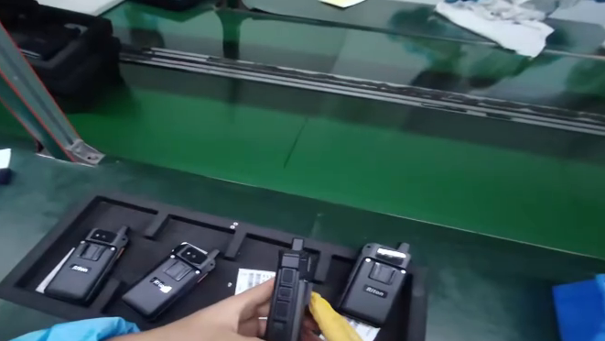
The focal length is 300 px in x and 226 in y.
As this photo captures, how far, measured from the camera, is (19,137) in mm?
466

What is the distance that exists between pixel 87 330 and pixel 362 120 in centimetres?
156.2

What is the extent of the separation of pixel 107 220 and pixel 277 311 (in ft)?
1.049

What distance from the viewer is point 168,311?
290 millimetres

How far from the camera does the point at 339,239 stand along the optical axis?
17.14 inches

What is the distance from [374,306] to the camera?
339mm

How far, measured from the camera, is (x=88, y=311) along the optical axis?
0.263 meters

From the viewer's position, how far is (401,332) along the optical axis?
1.117 ft

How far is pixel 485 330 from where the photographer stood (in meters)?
0.387

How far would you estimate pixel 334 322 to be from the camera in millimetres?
211

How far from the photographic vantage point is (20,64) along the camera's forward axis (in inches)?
12.62

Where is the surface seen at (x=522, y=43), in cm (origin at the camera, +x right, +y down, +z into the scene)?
(60.2, -46.2, 112.2)

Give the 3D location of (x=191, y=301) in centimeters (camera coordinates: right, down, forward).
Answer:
(-13.0, 20.6, 30.7)

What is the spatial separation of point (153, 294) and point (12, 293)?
0.564 ft

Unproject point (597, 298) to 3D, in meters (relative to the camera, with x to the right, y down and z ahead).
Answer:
(0.335, 0.202, 0.404)

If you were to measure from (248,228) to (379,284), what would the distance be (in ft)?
0.595

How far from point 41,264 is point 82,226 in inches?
3.22

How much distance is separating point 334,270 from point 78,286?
0.321 metres
